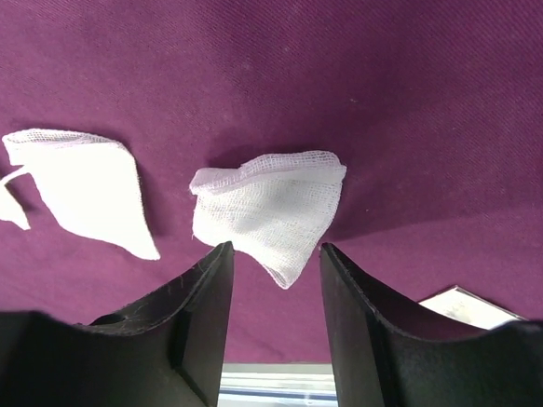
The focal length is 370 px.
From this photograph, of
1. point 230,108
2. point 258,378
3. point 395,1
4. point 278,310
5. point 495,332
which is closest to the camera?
point 495,332

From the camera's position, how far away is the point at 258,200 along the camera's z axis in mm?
128

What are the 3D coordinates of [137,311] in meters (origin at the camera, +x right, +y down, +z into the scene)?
(-0.029, 0.024, 0.080)

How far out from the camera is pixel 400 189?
0.402 feet

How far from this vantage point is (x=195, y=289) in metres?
0.096

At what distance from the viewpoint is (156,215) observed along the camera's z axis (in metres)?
0.163

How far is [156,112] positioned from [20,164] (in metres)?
0.077

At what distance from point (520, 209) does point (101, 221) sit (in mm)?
165

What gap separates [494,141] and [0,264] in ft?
0.957

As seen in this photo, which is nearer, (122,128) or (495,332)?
(495,332)

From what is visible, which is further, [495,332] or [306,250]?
[306,250]

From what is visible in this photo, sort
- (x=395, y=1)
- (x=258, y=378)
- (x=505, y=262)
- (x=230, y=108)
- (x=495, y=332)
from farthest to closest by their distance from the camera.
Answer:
(x=258, y=378) > (x=505, y=262) > (x=230, y=108) > (x=395, y=1) > (x=495, y=332)

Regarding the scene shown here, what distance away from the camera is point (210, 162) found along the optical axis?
13.0 centimetres

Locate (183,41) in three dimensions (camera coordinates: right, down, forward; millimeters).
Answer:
(-23, -42, 96)

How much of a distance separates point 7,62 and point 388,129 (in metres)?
0.117

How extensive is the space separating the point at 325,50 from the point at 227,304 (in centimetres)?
9.1

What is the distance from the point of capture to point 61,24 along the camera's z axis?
9.9cm

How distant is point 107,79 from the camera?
111mm

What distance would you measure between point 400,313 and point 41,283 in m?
0.268

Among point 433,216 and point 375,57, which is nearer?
point 375,57

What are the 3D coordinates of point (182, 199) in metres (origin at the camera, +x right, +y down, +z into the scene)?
(-0.037, -0.001, 0.151)

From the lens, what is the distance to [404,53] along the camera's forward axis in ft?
0.287

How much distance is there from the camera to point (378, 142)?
0.360 ft
